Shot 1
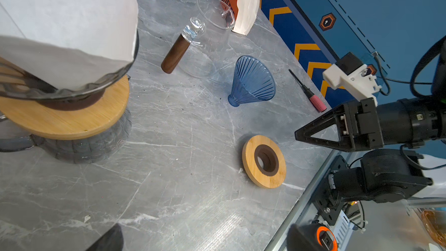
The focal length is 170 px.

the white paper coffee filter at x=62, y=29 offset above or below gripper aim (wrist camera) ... Up by 99 mm.
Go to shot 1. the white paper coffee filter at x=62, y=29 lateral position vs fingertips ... Left by 109 mm.
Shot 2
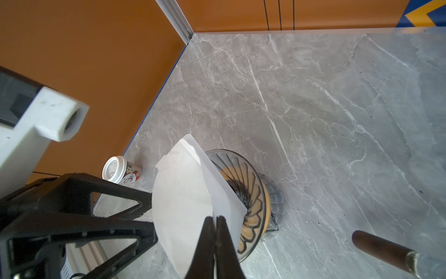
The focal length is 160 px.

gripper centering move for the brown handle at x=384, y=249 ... Right by 181 mm; down by 92 mm.
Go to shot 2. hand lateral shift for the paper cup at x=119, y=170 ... Left by 243 mm.
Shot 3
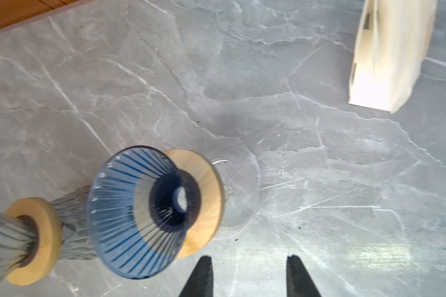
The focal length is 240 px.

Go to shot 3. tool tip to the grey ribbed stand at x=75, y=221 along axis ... 179 mm.
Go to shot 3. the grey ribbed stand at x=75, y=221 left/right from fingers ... Left by 242 mm.
